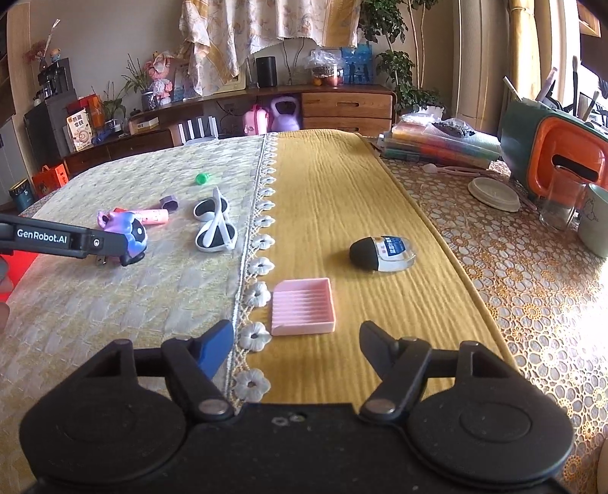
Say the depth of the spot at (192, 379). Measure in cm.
roughly 6.6 cm
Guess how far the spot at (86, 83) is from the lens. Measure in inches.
roughly 60.4 in
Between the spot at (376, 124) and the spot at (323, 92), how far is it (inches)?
roughly 13.3 in
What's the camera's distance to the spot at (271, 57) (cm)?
roughly 142.4 cm
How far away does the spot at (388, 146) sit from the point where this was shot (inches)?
roughly 16.7 in
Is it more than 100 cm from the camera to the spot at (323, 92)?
yes
